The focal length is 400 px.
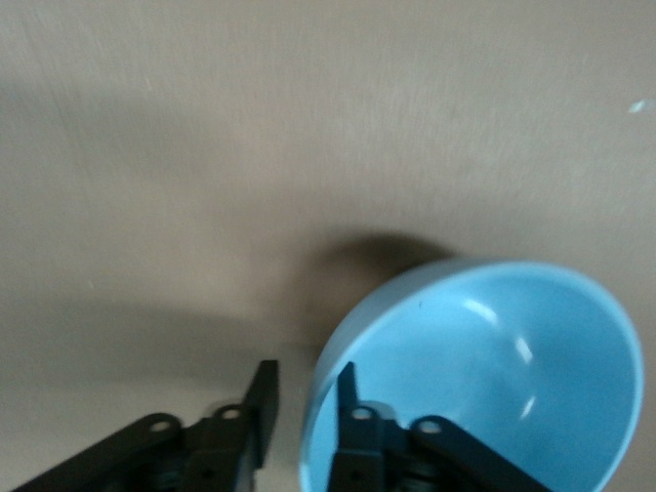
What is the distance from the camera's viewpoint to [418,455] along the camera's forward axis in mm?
105

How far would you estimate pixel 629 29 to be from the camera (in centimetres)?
16.5

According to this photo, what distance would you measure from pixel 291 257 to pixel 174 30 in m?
0.091

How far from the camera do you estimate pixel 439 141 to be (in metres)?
0.163

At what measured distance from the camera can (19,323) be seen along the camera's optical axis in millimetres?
147

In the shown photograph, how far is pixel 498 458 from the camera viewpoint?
97mm

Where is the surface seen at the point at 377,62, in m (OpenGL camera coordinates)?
(0.018, 0.072, -0.150)

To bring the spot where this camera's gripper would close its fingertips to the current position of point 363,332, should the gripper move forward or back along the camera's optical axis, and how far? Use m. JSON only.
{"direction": "back", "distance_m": 0.035}

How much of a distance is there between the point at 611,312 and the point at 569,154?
70 millimetres

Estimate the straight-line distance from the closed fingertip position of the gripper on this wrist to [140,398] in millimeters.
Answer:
69

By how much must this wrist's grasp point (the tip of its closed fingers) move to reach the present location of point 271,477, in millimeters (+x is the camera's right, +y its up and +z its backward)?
(-19, -48, -28)

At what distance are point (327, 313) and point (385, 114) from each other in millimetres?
86

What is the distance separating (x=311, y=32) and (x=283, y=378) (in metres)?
0.142

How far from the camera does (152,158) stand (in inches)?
5.56

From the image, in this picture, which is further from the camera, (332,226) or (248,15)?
(332,226)

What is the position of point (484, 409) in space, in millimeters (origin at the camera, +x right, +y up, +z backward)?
(74, -76, -190)

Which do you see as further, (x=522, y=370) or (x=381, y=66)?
(x=522, y=370)

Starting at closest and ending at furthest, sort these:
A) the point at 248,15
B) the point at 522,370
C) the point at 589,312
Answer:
the point at 248,15
the point at 589,312
the point at 522,370

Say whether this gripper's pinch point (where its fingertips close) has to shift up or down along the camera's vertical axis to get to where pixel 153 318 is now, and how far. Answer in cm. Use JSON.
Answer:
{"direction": "up", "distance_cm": 3.5}

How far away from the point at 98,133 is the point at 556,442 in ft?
0.730

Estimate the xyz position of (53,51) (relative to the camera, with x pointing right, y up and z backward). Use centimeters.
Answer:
(-8.9, 6.4, -12.7)

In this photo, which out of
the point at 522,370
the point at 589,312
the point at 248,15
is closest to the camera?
the point at 248,15

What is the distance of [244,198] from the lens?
0.151 metres

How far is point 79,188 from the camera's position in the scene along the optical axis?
0.456 feet

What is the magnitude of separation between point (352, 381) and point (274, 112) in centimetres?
10.3

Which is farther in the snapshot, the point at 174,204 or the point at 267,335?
the point at 267,335

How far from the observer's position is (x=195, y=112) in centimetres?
14.3
